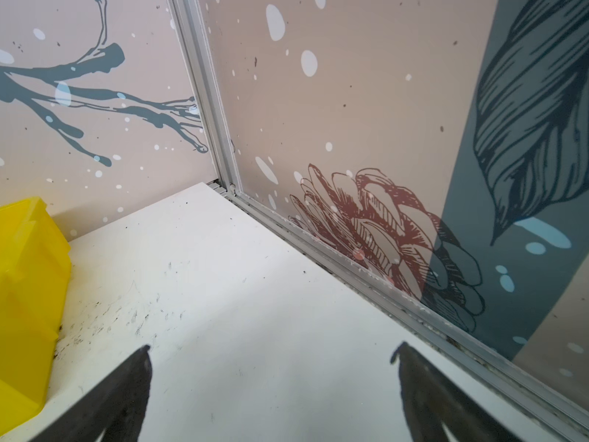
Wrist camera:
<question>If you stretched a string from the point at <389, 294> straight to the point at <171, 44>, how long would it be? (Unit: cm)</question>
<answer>roughly 50.0 cm</answer>
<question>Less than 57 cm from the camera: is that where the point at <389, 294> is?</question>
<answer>yes</answer>
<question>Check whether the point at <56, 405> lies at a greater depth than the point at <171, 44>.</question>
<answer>no</answer>
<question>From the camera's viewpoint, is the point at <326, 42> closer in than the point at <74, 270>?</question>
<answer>yes</answer>
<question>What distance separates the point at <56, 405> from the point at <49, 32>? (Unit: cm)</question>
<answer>roughly 42.4 cm</answer>
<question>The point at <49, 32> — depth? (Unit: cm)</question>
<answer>roughly 30.8 cm</answer>
